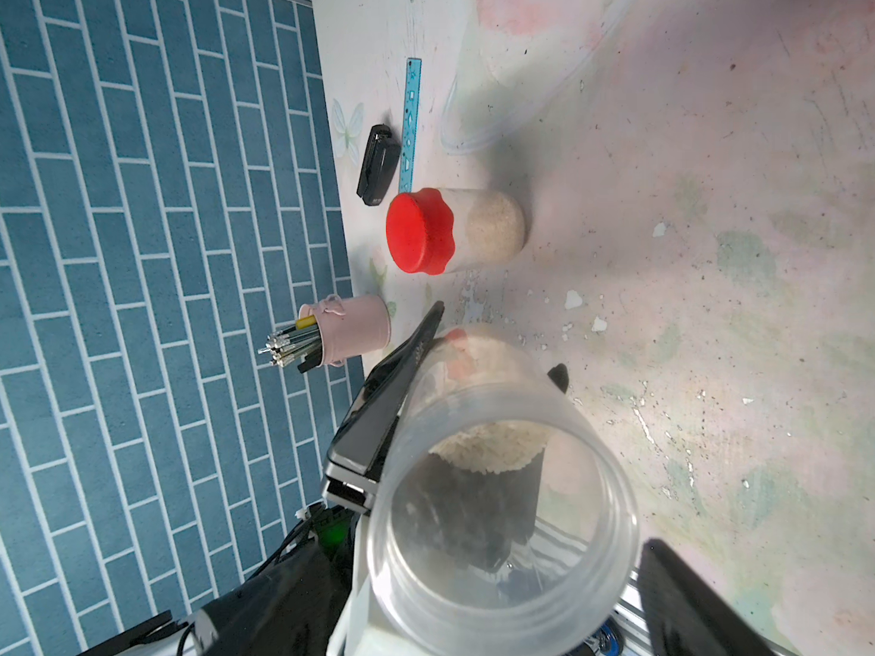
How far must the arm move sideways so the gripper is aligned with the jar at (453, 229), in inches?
0.8 to the left
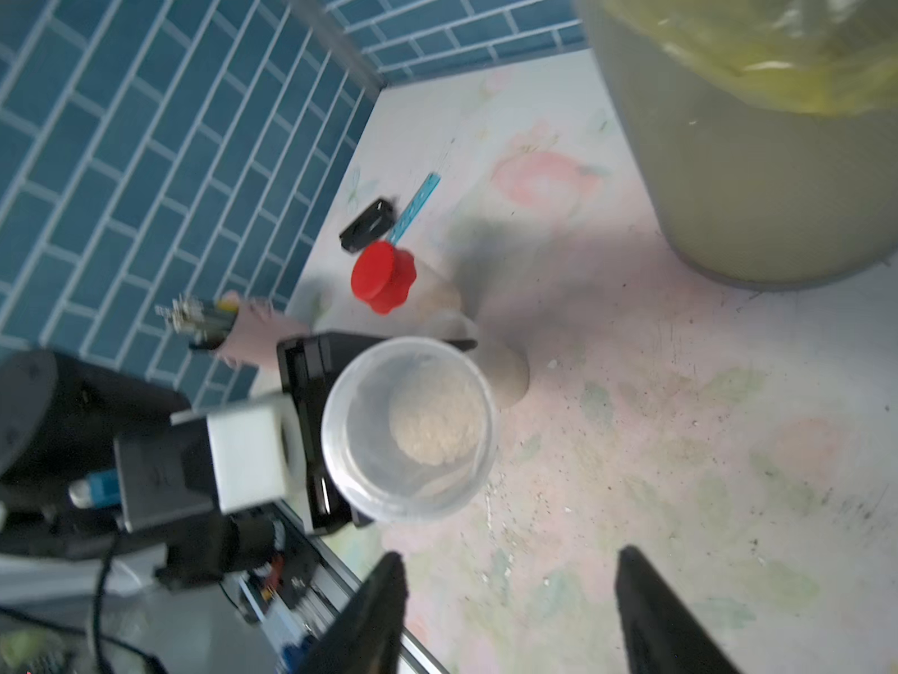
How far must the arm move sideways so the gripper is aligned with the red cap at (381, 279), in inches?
4.9 to the left
